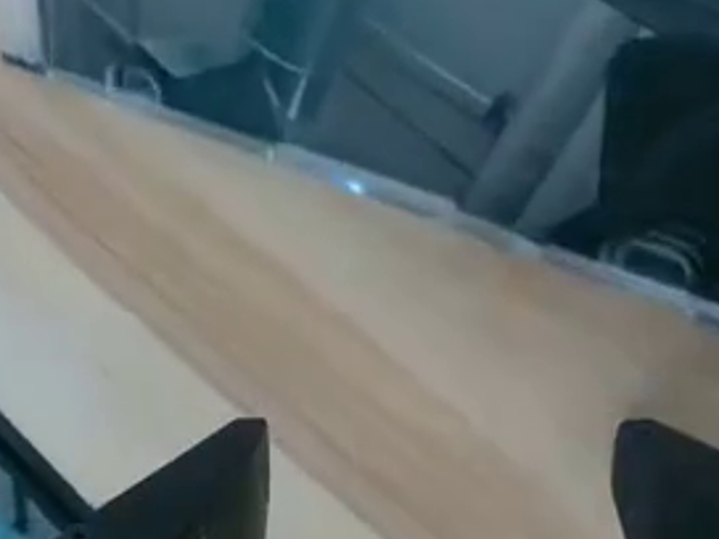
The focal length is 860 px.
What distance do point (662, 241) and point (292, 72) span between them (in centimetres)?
5.5

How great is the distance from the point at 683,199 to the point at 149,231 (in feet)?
0.31

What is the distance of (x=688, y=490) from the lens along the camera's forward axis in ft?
0.29

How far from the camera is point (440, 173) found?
0.11m

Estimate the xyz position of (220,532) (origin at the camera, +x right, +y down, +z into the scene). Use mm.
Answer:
(-13, 24, 78)

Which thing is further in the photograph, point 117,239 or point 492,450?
point 117,239

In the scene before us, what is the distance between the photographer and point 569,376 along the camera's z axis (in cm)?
11.2

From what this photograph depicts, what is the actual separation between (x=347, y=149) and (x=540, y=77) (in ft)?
0.10

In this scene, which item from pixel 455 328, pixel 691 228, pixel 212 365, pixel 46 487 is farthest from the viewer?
pixel 46 487

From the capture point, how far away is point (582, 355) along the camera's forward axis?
10.9cm

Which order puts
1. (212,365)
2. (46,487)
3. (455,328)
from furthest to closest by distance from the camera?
(46,487) → (212,365) → (455,328)

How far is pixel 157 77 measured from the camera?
138 mm

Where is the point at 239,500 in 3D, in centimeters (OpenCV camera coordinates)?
(-1.2, 2.3, 8.4)

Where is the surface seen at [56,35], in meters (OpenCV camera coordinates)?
(-0.052, -0.040, 0.152)

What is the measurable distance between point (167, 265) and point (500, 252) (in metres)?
0.07

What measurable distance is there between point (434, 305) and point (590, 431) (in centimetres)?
2.8

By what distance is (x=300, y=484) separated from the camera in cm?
15.4

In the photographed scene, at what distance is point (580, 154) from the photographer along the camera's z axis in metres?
0.10

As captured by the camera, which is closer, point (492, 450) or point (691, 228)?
point (691, 228)

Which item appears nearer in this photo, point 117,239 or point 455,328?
point 455,328

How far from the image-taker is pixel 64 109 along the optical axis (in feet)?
0.52

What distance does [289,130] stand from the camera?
0.12 m
